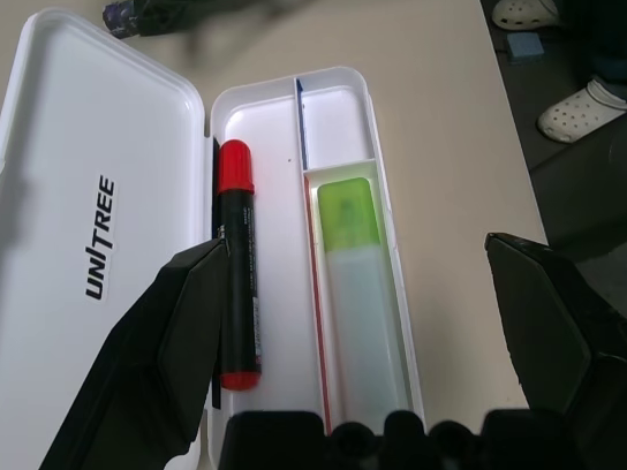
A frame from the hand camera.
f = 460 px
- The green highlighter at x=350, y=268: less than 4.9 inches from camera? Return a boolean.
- false
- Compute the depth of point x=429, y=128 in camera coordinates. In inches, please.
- Looks like 9.5 inches.
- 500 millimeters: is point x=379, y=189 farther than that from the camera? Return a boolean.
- false
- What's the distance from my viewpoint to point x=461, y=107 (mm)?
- Somewhere near 243 millimeters.
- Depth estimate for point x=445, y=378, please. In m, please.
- Approximately 0.188 meters.
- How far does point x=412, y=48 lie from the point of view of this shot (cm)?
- Maybe 26.5 centimeters.
